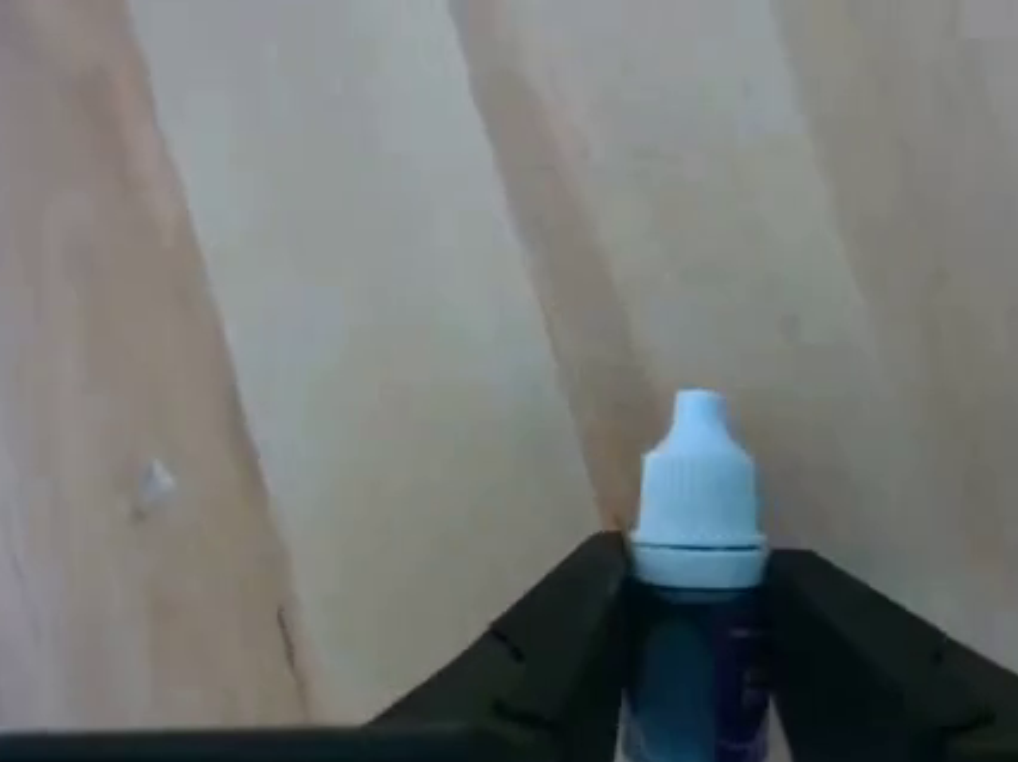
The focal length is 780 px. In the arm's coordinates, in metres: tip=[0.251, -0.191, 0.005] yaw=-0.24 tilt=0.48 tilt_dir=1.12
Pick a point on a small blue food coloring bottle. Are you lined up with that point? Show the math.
Small blue food coloring bottle: at (691, 627)
Going straight down, the gripper lands at: (699, 577)
Error right in the picture ~ -0.004 m
Error up in the picture ~ -0.006 m
Picture right, in the arm's axes = (cos(yaw), sin(yaw)) = (cos(-0.24), sin(-0.24)) = (0.971, -0.238)
Picture up, in the arm's axes = (-sin(yaw), cos(yaw)) = (0.238, 0.971)
Move = error right * picture right + error up * picture up = -0.004 * (0.971, -0.238) + (-0.006) * (0.238, 0.971) = (-0.005, -0.005) m
New position = tip + move = (0.251, -0.191) + (-0.005, -0.005) = (0.246, -0.196) m
Distance to move = sqrt((-0.005)**2 + (-0.005)**2) = 0.007 m
Lined up (within 0.02 m)? 0.007 < 0.02, so yes
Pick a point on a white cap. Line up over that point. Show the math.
White cap: at (698, 488)
Going straight down, the gripper lands at: (699, 577)
Error right in the picture ~ -0.003 m
Error up in the picture ~ 0.012 m
Picture right, in the arm's axes = (cos(yaw), sin(yaw)) = (cos(-0.24), sin(-0.24)) = (0.971, -0.238)
Picture up, in the arm's axes = (-sin(yaw), cos(yaw)) = (0.238, 0.971)
Move = error right * picture right + error up * picture up = -0.003 * (0.971, -0.238) + 0.012 * (0.238, 0.971) = (0.000, 0.012) m
New position = tip + move = (0.251, -0.191) + (0.000, 0.012) = (0.251, -0.179) m
Distance to move = sqrt(0.000**2 + 0.012**2) = 0.012 m
Lined up to begin with (within 0.02 m)? 0.012 < 0.02, so yes
